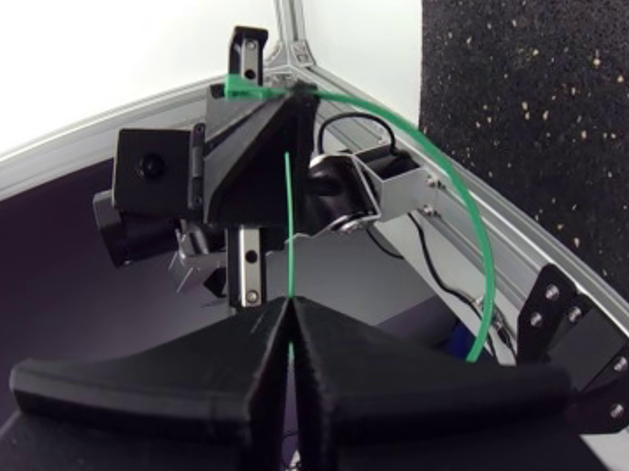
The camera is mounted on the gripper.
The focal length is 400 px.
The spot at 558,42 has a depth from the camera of 228 mm.
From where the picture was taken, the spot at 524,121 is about 295 mm away.
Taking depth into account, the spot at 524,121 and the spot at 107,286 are 1646 mm apart.
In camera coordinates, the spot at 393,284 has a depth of 1653 mm.
